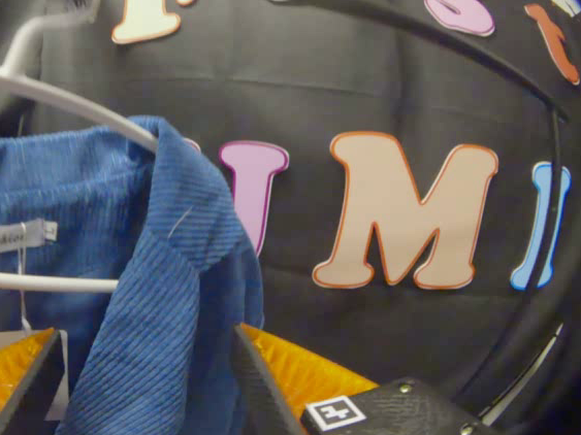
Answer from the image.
The surface at (323, 111) sits fifty-five centimetres from the camera.
Straight-line distance, the surface at (393, 225) to the surface at (265, 136): twenty-nine centimetres.
Taking depth into account, the surface at (170, 31) and the surface at (323, 111) are thirty-seven centimetres apart.
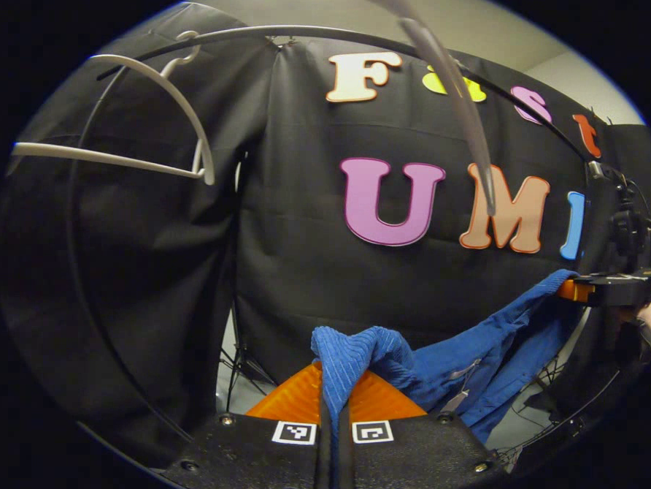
The surface at (192, 362) sits fifty-two centimetres from the camera.
Straight-line distance, the surface at (362, 198) to the surface at (451, 129): thirty-six centimetres.
Taking depth into account, the surface at (298, 340) and the surface at (192, 362) are forty-one centimetres apart.
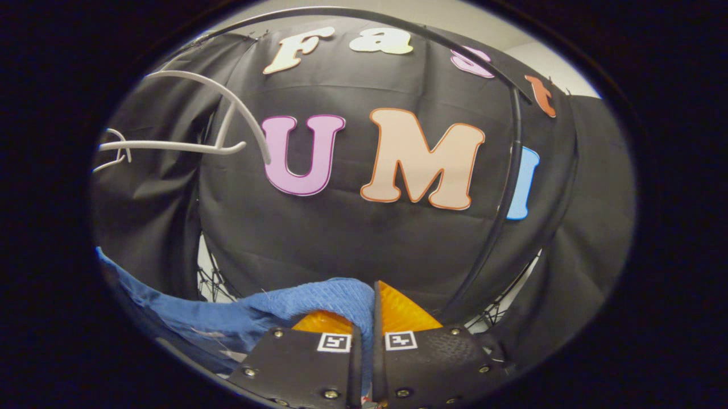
The surface at (397, 203) sits fifty-three centimetres from the camera.
Straight-line distance, the surface at (397, 203) to the surface at (417, 142): twenty-one centimetres.
Taking depth into account, the surface at (243, 288) and the surface at (453, 330) are ninety-eight centimetres apart.
